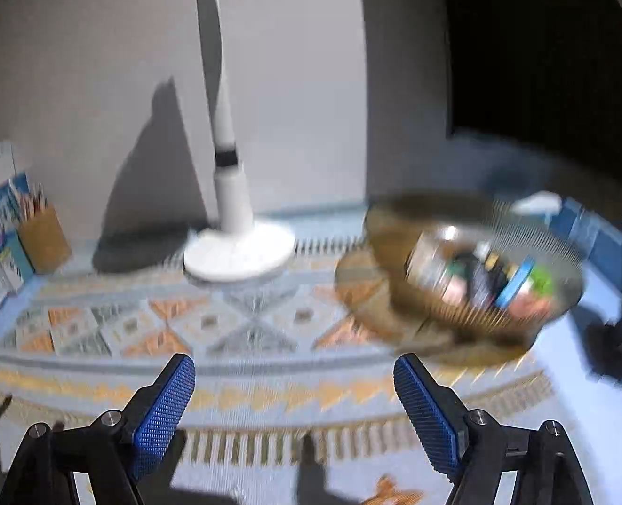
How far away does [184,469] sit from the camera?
0.482ft

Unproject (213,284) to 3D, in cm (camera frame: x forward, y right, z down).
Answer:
(34.0, -12.0, 3.8)

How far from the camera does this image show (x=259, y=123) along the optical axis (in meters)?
0.41

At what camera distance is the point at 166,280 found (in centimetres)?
35.3

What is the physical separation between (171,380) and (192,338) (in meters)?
0.20

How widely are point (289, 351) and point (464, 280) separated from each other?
7.26 inches

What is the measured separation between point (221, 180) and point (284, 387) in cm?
27.3

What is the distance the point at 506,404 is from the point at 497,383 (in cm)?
2.2

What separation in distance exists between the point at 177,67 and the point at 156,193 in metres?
0.22

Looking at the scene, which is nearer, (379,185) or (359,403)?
(359,403)

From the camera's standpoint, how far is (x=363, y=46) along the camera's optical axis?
35.4 centimetres

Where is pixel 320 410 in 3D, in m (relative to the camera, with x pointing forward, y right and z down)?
(0.194, 0.009, 0.118)

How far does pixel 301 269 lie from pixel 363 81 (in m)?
0.30

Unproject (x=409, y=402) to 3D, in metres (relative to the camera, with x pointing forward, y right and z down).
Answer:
(0.092, 0.037, 0.054)

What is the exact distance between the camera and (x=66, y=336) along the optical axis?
0.26 metres

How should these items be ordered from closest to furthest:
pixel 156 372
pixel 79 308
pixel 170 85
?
pixel 156 372 → pixel 79 308 → pixel 170 85

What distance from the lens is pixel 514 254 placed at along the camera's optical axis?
0.35 metres

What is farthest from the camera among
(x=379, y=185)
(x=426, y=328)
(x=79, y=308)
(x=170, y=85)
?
(x=379, y=185)

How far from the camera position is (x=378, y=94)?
39.5 cm

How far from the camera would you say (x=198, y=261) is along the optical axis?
0.36 meters

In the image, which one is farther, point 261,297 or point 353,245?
point 353,245

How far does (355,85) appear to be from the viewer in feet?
1.27

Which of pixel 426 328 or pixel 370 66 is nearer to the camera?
pixel 426 328
